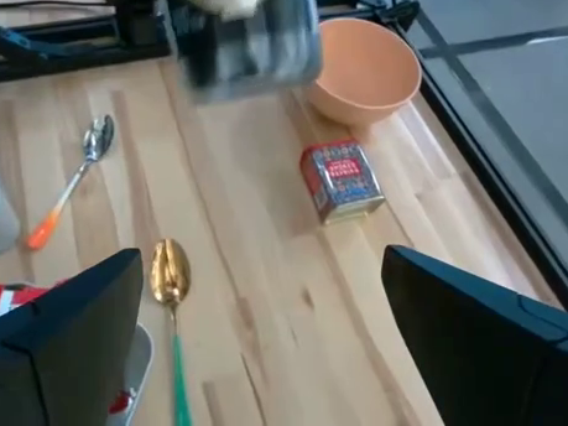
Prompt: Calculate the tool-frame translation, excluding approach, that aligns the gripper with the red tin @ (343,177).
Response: 107 mm right, 76 mm down

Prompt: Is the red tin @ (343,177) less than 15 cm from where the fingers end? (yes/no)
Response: no

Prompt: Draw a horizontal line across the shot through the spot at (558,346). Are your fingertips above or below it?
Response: above

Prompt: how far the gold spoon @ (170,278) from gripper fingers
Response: 298 mm

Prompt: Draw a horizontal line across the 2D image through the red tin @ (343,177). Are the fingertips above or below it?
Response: below

